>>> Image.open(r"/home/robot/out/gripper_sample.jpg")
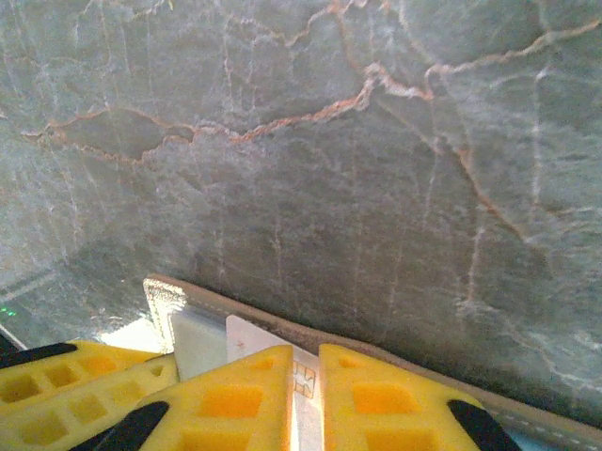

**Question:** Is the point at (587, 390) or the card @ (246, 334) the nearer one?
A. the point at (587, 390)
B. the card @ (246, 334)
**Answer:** A. the point at (587, 390)

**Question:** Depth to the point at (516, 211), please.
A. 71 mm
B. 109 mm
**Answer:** A. 71 mm

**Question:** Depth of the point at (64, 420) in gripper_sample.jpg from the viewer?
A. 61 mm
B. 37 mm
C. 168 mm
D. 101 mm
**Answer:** D. 101 mm

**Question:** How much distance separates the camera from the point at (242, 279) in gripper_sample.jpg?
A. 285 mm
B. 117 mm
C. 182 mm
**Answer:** B. 117 mm

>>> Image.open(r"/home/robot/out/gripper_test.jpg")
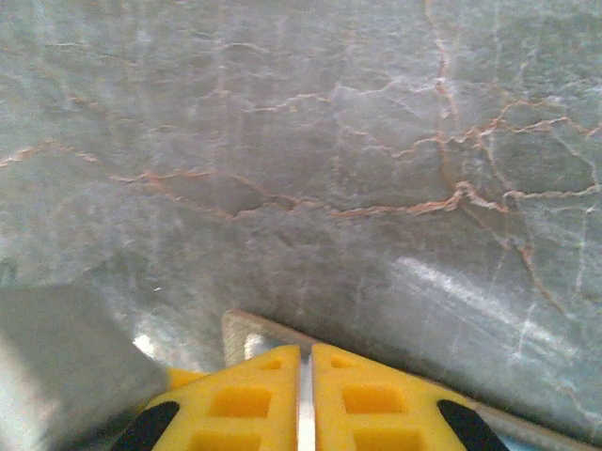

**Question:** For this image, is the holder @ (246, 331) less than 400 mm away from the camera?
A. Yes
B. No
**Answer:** A. Yes

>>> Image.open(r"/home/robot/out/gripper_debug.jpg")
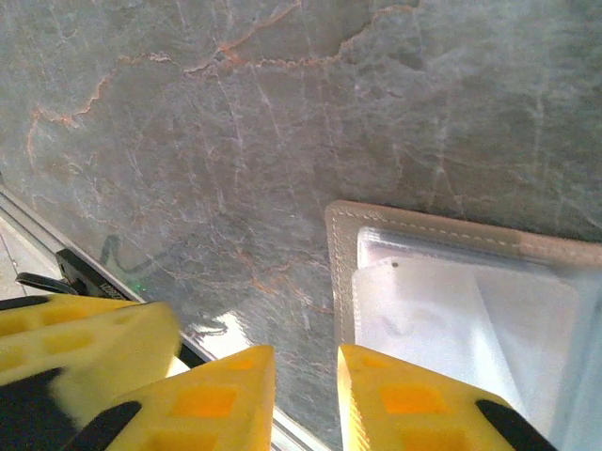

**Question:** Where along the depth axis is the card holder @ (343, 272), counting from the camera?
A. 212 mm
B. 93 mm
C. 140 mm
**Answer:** C. 140 mm

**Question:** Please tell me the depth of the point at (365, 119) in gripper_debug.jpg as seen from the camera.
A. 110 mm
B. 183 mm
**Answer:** A. 110 mm

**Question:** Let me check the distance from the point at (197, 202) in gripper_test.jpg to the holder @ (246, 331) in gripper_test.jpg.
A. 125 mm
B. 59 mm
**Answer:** B. 59 mm

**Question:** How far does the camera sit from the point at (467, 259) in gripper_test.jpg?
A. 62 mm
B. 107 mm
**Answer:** B. 107 mm

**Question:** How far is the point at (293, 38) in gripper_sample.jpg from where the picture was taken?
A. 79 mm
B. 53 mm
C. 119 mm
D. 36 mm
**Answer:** A. 79 mm

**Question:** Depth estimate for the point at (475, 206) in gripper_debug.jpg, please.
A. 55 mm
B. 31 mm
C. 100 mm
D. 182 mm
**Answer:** C. 100 mm

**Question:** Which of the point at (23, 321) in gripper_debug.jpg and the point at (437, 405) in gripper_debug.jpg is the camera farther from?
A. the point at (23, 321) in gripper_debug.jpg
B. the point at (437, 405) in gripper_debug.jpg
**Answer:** A. the point at (23, 321) in gripper_debug.jpg

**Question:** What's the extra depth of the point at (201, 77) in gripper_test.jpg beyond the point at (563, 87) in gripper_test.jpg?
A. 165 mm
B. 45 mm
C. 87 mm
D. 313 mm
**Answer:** B. 45 mm

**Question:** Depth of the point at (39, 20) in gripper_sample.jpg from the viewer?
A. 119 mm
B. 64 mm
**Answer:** A. 119 mm

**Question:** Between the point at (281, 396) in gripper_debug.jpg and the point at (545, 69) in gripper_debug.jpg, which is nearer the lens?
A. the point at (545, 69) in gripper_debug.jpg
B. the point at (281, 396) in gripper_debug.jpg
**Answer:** A. the point at (545, 69) in gripper_debug.jpg

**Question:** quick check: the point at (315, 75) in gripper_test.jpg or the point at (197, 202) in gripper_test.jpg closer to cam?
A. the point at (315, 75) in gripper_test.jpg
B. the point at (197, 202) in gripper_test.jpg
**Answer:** A. the point at (315, 75) in gripper_test.jpg

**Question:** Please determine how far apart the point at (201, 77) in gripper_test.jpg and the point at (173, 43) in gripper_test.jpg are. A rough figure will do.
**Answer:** 16 mm

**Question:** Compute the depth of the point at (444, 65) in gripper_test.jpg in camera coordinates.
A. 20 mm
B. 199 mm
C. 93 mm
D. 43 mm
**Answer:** C. 93 mm

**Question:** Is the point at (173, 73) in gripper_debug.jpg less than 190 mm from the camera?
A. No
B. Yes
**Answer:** B. Yes

